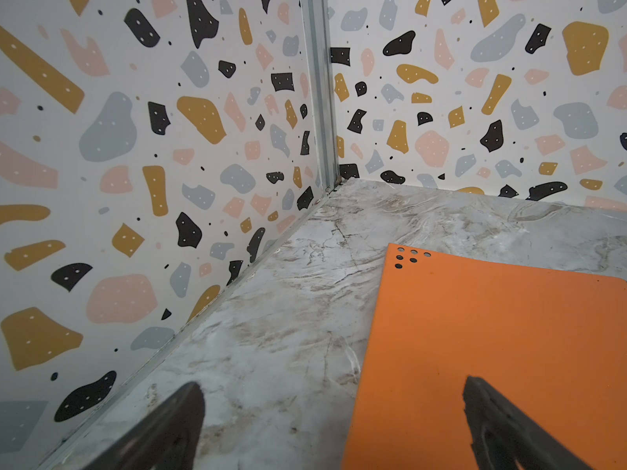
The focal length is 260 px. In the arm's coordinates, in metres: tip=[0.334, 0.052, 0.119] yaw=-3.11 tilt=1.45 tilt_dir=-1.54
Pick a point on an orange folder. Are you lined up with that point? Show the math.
Orange folder: at (562, 338)
Spot straight below the gripper: below the image
Error right in the image: about 0.189 m
Error up in the image: about 0.091 m
Image right, in the arm's axes = (cos(yaw), sin(yaw)) = (cos(-3.11), sin(-3.11)) = (-1.000, -0.032)
Image up, in the arm's axes = (-sin(yaw), cos(yaw)) = (0.032, -1.000)
Move = error right * image right + error up * image up = 0.189 * (-1.000, -0.032) + 0.091 * (0.032, -1.000) = (-0.186, -0.097) m
New position = tip + move = (0.334, 0.052) + (-0.186, -0.097) = (0.148, -0.045) m
Length of the move = sqrt((-0.186)^2 + (-0.097)^2) = 0.210 m
Lined up (within 0.02 m)? 0.210 >= 0.02, so no
